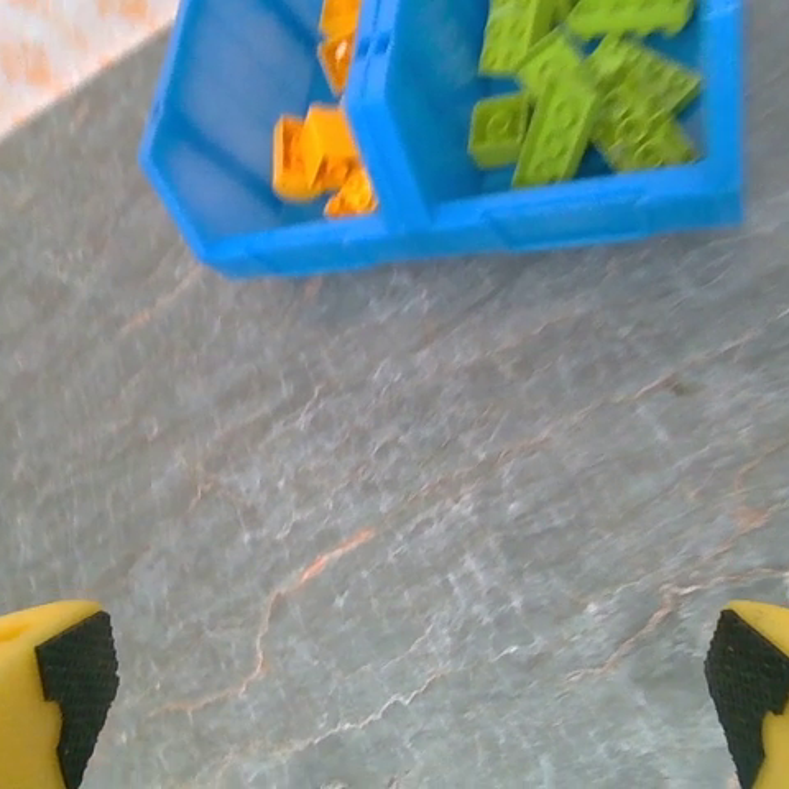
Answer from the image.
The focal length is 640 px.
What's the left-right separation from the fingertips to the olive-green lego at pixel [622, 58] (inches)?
right by 4.5in
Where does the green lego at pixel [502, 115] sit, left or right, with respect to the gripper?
right
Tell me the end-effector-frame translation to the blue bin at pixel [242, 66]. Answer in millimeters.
left by 110mm / up by 80mm / forward by 406mm
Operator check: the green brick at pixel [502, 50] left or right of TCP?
right
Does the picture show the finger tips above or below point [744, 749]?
above
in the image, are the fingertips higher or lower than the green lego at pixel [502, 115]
lower
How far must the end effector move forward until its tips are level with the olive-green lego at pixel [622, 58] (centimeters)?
around 31.7cm
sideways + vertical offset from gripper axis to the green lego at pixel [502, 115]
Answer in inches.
right by 2.1in / up by 2.1in
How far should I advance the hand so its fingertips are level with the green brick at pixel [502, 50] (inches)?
around 13.7in
